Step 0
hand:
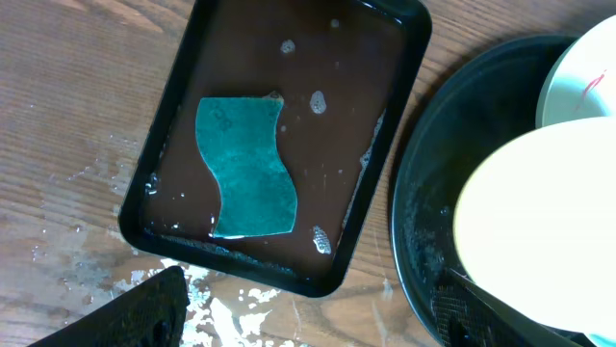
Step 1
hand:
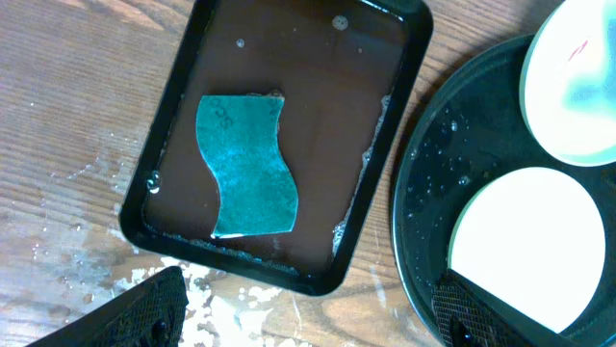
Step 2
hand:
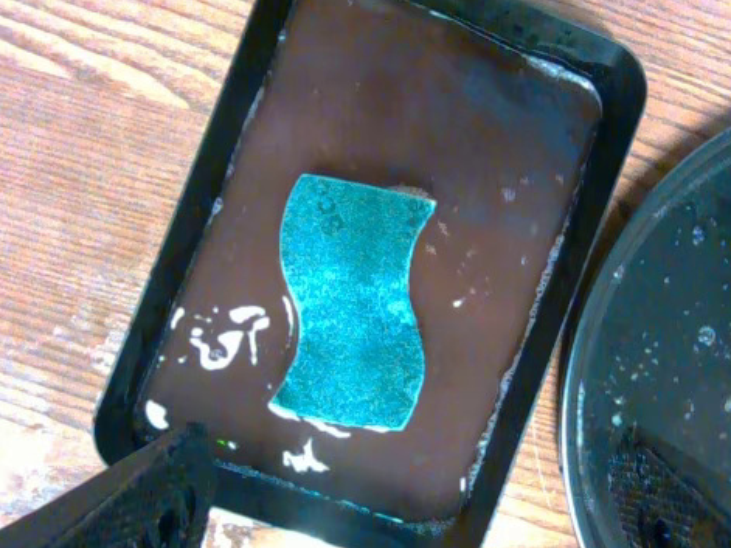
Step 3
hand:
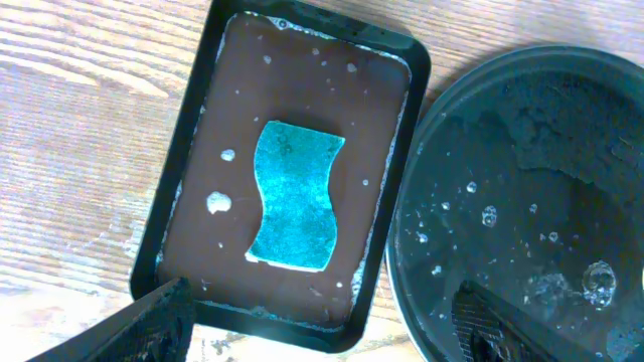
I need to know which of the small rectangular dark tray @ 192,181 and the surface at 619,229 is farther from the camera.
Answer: the surface at 619,229
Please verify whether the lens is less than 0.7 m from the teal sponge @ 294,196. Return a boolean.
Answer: true
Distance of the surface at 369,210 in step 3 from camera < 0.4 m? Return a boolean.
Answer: true
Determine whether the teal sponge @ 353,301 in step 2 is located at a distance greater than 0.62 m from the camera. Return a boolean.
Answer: false
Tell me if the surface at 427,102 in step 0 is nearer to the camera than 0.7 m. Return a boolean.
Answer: true
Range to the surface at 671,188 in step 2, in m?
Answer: 0.257 m
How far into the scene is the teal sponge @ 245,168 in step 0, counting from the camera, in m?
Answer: 0.278 m
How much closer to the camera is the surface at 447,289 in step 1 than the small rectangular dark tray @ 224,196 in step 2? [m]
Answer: 0.175 m
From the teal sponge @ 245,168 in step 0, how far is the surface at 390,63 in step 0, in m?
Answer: 0.167 m
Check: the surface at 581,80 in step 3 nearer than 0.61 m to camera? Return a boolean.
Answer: true
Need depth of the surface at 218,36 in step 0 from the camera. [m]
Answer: 0.265 m
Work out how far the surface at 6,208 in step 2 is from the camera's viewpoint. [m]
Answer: 0.272 m
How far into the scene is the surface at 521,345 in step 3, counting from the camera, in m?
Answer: 0.066 m
